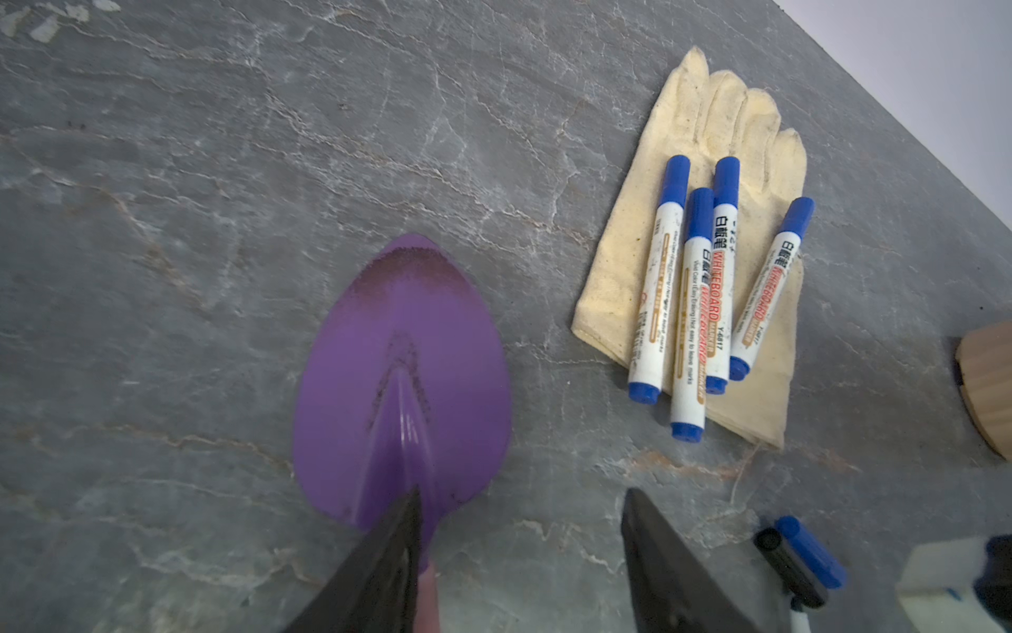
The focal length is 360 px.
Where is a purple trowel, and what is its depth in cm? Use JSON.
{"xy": [400, 351], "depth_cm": 12.0}
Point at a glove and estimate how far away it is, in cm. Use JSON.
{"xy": [706, 108], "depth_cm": 24.3}
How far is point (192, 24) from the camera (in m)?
0.145
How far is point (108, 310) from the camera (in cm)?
11.2
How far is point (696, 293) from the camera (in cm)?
18.5
